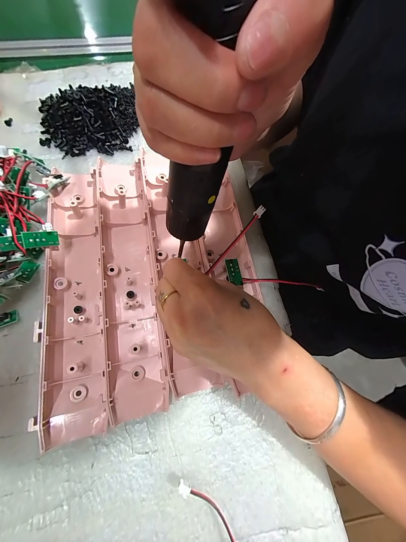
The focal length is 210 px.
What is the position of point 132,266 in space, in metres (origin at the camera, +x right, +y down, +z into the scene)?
(-0.079, -0.005, 0.236)

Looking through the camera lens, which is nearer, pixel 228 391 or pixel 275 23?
pixel 275 23

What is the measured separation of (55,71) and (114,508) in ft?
1.799

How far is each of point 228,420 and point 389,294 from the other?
16.9 centimetres

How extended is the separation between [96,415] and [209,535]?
133 mm

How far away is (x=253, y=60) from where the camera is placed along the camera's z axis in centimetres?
6.8

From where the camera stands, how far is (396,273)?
136mm

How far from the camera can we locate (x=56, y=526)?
0.557 ft

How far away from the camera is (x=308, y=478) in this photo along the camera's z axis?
183 millimetres

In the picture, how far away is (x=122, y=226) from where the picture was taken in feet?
0.810

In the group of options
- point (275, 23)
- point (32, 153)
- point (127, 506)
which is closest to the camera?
point (275, 23)

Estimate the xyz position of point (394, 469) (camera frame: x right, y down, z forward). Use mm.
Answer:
(129, 133, 142)

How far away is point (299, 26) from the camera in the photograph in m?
0.066

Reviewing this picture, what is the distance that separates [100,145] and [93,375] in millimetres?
277

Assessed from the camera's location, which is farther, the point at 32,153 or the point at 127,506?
the point at 32,153

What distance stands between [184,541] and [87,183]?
36.2cm

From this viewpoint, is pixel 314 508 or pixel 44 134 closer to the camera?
pixel 314 508

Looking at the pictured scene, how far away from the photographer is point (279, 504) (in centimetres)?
17.9

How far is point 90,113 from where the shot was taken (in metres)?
0.276

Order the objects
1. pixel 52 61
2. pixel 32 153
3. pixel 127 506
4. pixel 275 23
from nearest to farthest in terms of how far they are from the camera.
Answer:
pixel 275 23 < pixel 127 506 < pixel 32 153 < pixel 52 61

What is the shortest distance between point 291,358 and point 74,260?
0.758 ft

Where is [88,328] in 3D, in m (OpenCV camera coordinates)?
(-0.114, 0.058, 0.211)

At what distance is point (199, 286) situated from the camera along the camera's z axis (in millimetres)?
136
